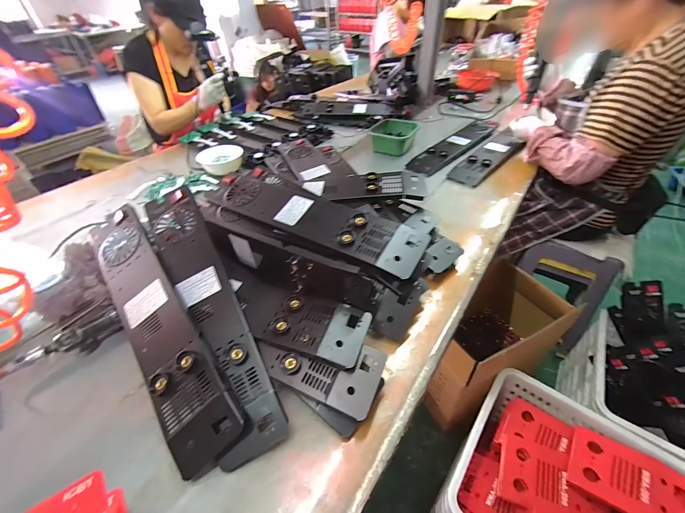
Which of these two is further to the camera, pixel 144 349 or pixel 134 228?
pixel 134 228

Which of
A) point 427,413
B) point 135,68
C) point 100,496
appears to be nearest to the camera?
point 100,496

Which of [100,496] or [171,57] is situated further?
[171,57]

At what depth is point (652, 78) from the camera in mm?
666

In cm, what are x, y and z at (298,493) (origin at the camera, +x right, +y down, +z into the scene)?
(-5.3, 28.7, 35.5)

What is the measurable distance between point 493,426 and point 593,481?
303 mm

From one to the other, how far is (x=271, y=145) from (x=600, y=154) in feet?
3.306

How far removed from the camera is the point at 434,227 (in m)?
0.641

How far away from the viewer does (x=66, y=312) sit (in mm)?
579

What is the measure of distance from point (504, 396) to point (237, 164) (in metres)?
1.186

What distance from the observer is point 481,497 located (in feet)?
2.638

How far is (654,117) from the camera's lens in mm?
692

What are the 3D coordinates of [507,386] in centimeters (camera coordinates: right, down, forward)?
(52.9, 41.6, 94.2)

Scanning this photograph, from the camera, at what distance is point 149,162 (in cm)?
115.9

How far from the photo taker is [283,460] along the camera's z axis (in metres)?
0.379

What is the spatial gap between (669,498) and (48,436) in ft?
4.154

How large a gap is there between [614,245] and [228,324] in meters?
1.262

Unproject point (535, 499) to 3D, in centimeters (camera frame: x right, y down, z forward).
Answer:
(47.0, 59.2, 71.4)

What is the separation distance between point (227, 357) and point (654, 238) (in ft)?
8.066

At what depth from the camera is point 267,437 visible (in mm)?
382

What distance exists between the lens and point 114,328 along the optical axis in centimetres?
54.2

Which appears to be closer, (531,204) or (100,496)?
(100,496)

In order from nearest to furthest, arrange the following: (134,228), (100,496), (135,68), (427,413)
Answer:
(100,496) → (134,228) → (427,413) → (135,68)
